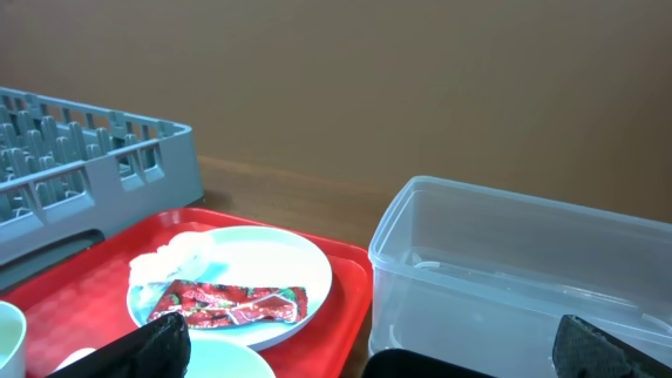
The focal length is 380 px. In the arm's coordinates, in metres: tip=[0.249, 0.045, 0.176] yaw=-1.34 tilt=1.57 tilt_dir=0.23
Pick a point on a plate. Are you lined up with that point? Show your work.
Plate: pixel (262, 257)
Spot straight below the gripper: below the picture
Error right in the picture ≈ -0.106 m
Error up in the picture ≈ 0.282 m
Picture right, in the arm's axes = (cos(yaw), sin(yaw)) = (cos(-1.34), sin(-1.34)) = (0.229, -0.973)
Picture up, in the arm's axes = (-sin(yaw), cos(yaw)) = (0.973, 0.229)
Move = error right × picture right + error up × picture up = -0.106 × (0.229, -0.973) + 0.282 × (0.973, 0.229) = (0.250, 0.168) m
Goal = tip + move = (0.249, 0.045) + (0.250, 0.168) = (0.499, 0.213) m
Length of the move = √(0.250² + 0.168²) = 0.301 m
Lined up (within 0.02 m)? 0.301 ≥ 0.02, so no
